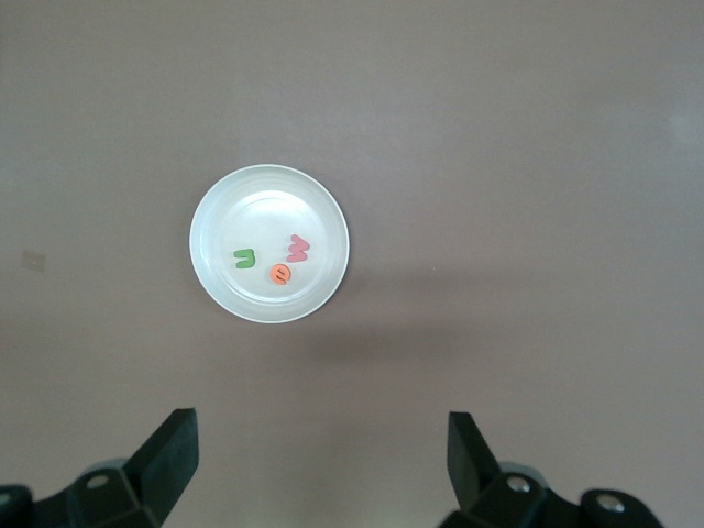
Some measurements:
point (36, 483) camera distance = 23.7 inches
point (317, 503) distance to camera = 23.8 inches
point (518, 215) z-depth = 21.5 inches
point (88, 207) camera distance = 21.5 inches
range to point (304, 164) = 21.2 inches
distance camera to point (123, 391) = 22.9 inches
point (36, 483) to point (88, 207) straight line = 16.0 inches
